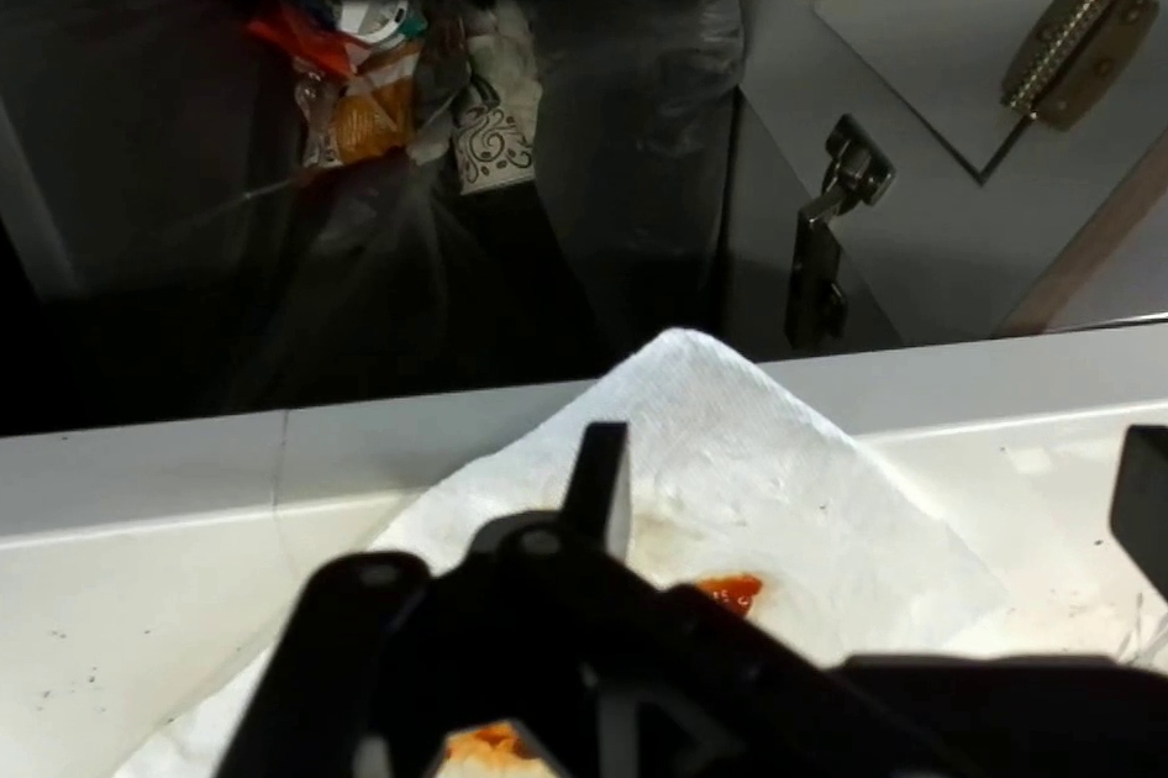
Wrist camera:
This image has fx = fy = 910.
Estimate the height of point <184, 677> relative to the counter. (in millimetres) 0
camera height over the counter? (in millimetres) 174
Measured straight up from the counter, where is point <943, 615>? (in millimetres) 22
